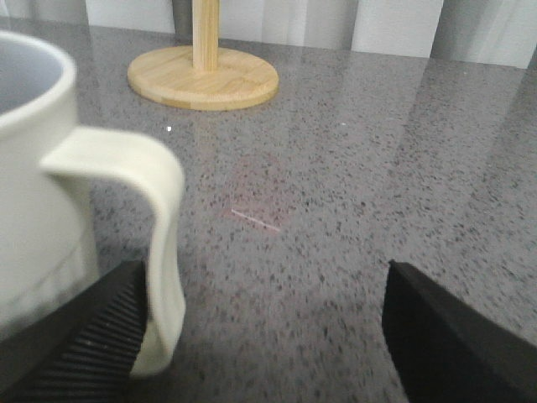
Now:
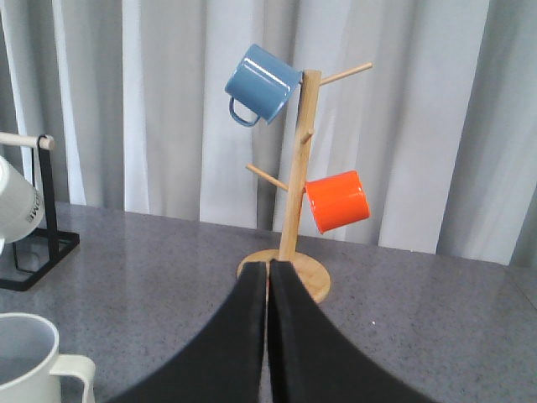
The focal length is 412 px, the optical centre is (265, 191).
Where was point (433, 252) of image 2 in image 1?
[426, 56]
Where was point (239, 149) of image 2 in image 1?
out of view
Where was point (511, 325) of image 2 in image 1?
out of view
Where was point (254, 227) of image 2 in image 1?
[171, 30]
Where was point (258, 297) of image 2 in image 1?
on the gripper
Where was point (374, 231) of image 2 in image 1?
[346, 30]
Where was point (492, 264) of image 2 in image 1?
[506, 67]
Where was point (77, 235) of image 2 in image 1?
out of view
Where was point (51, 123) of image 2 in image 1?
out of view
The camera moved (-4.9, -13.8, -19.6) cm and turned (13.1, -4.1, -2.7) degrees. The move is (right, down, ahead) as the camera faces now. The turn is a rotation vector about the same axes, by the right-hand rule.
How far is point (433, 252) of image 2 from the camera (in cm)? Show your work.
Match in image 1: (426, 56)
Lens distortion: small
Without the rotation = (426, 56) rotated by (-13.1, 4.1, 2.7) degrees = (457, 160)
Parallax in y = 160 - 252 = -92 px
Pixels from centre = 160 - 191 = -31 px
Depth = (focal length * move down - pixels from centre * move ahead) / parallax = (412 * (-13.8) - (-31) * (-19.6)) / (-92) = (-5685.6 - 607.6) / (-92) = -6293.2 / (-92) = 68.4 cm
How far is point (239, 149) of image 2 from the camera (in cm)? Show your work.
Match in image 1: out of view, so can't triangulate
Depth by eye: about 67.9 cm
